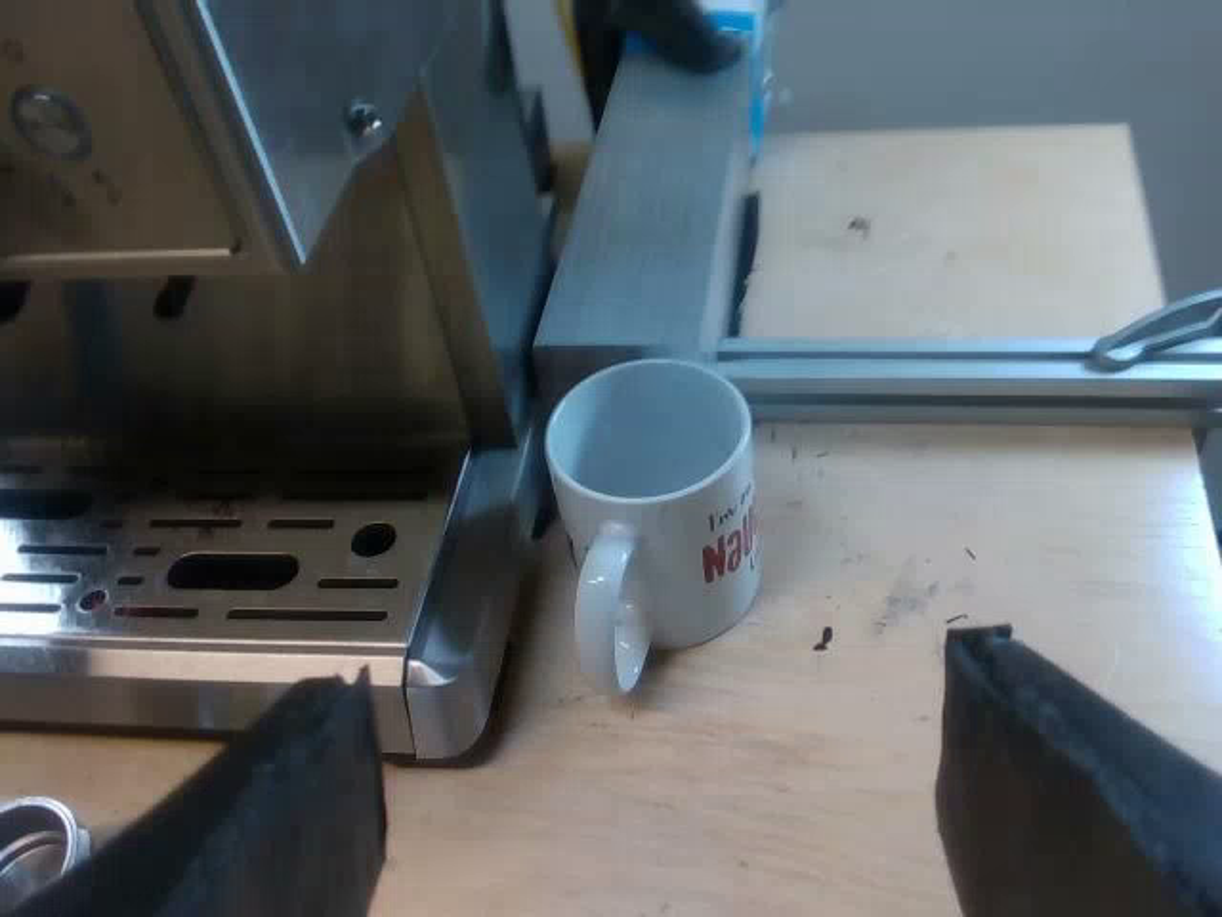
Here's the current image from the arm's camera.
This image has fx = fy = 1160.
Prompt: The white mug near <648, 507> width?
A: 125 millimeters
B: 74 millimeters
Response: B

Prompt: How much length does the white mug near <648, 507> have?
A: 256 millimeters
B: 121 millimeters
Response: B

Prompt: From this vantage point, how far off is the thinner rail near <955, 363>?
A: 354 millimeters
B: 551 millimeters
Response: B

